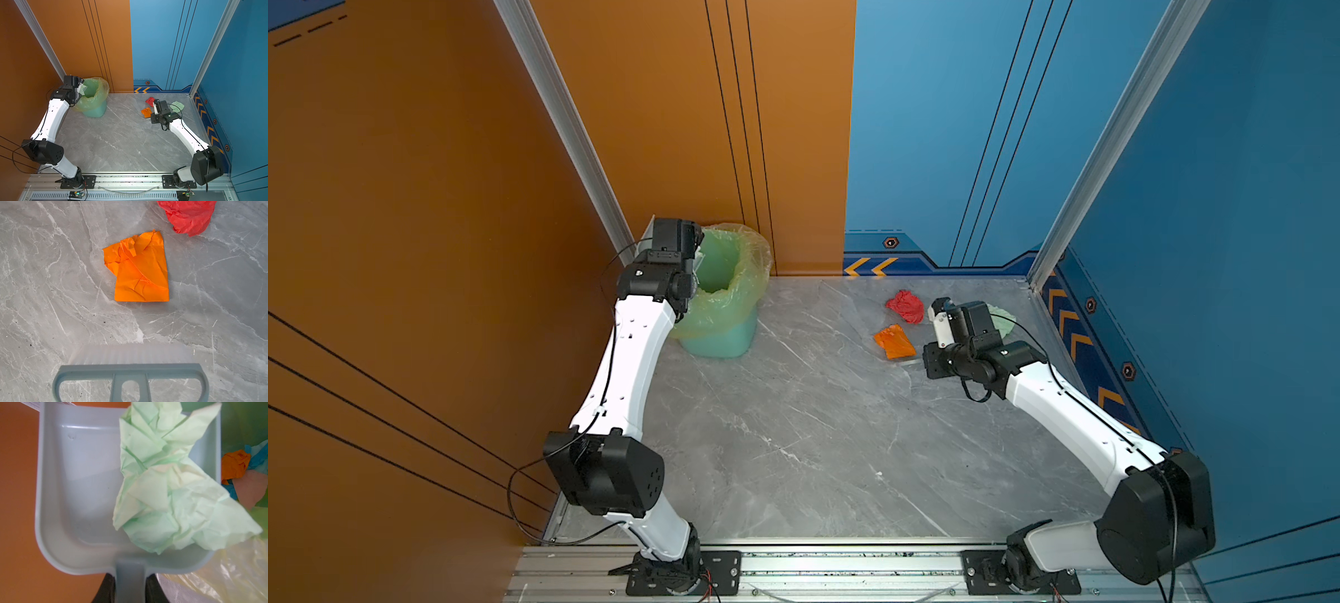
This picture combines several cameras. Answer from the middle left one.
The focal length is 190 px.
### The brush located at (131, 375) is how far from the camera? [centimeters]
It's 11.3 cm away.

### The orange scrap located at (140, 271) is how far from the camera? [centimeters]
It's 27.1 cm away.

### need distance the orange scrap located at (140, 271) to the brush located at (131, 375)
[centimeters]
Close to 18.3 cm.

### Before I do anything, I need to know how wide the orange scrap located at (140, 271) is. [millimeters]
Close to 82 mm.

